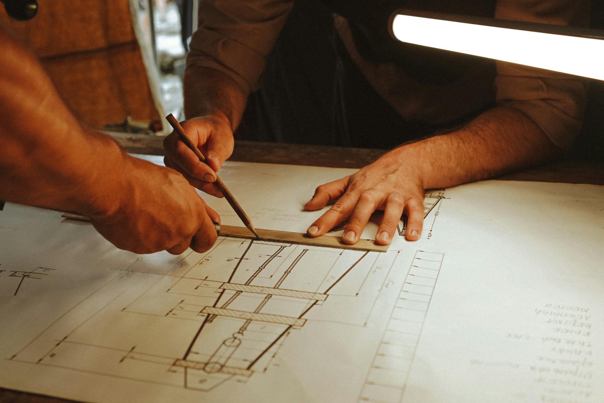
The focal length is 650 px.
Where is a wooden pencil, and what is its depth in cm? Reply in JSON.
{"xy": [217, 180], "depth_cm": 61.8}
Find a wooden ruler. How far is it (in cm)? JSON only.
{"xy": [283, 237], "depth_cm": 61.8}
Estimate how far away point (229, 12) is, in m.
0.86
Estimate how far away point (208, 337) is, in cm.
49.1
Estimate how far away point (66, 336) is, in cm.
49.8
